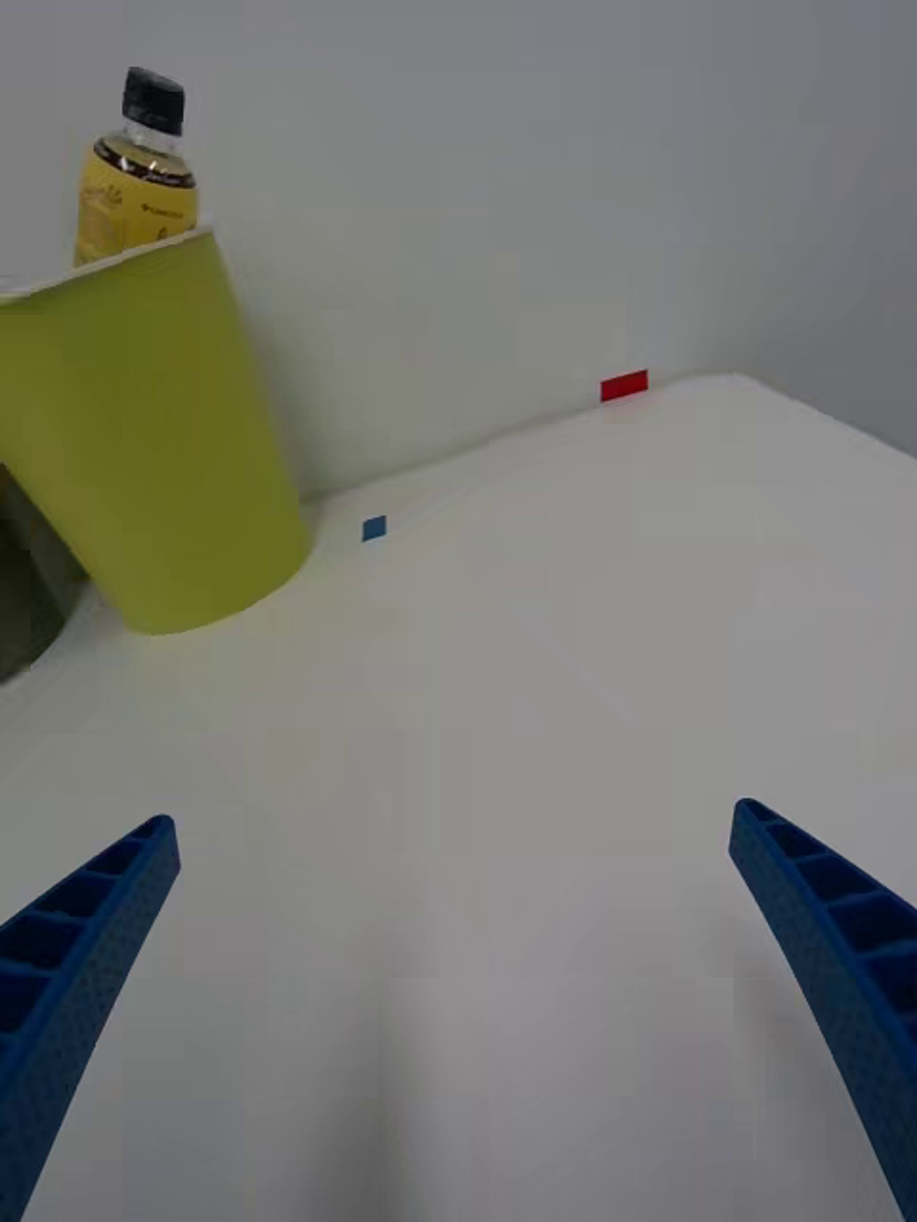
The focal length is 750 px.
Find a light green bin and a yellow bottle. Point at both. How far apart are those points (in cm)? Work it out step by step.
Light green bin: at (161, 468), depth ≈ 47.0 cm
Yellow bottle: at (134, 178), depth ≈ 41.3 cm
Gap in the image plane ≈ 15.2 cm
Depth gap = 47.0 - 41.3 = 5.7 cm
Straight-line distance = √(gap in the image plane² + depth gap²) = √(15.2² + 5.7²) = 16.2 cm
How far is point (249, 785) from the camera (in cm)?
36.2
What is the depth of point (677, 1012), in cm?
21.6
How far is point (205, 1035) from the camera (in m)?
0.25
